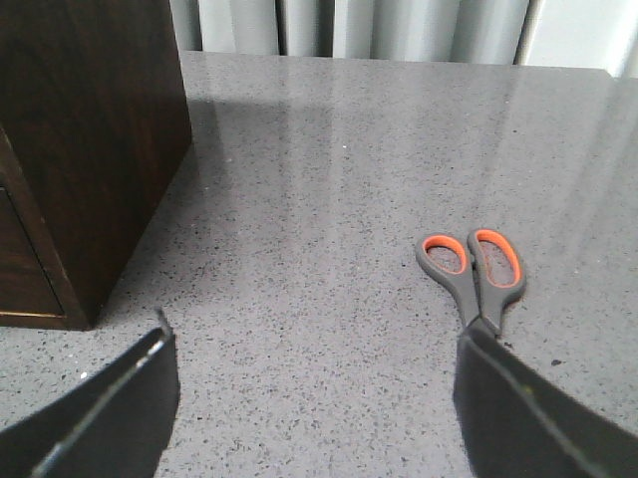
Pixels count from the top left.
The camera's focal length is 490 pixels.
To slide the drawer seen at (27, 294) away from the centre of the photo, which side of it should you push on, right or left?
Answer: Right
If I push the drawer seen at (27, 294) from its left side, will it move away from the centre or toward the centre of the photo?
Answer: Toward the centre
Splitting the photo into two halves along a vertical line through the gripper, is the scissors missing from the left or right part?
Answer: Left
